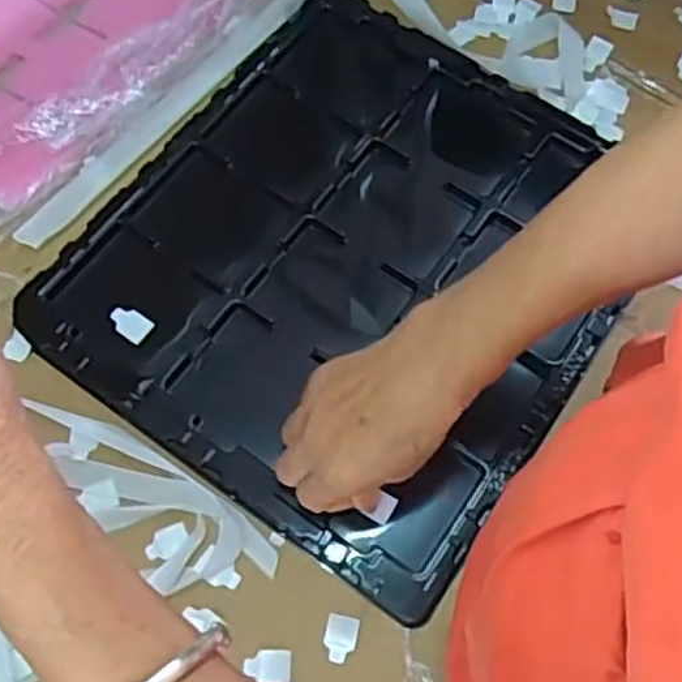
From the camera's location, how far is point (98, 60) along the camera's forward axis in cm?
60.3

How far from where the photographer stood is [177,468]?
0.51 meters

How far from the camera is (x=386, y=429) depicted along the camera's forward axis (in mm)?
425

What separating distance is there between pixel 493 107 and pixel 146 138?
0.861 ft

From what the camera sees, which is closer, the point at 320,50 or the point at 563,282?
the point at 563,282

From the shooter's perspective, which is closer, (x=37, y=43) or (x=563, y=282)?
(x=563, y=282)

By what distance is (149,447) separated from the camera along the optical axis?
51.7 cm

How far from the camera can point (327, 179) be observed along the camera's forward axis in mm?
603

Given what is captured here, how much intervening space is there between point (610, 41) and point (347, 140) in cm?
23.1

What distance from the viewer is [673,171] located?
346 mm

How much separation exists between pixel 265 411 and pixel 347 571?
0.11 metres

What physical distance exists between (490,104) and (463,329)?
0.927ft

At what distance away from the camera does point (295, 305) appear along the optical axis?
1.822 feet

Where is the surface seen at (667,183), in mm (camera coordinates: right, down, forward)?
(142, -69, 349)

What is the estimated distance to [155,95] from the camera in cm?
59.2

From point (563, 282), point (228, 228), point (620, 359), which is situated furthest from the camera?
point (228, 228)

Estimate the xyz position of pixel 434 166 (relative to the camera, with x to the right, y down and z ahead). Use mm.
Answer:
(70, -130, 601)

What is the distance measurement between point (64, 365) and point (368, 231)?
0.23 meters

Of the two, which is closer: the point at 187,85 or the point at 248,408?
the point at 248,408

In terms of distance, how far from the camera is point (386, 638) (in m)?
0.48

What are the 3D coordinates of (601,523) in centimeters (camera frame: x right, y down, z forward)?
(9.4, 6.5, 29.1)

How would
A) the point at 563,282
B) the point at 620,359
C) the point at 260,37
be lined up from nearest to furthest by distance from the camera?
the point at 563,282, the point at 620,359, the point at 260,37

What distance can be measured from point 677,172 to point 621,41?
349 millimetres
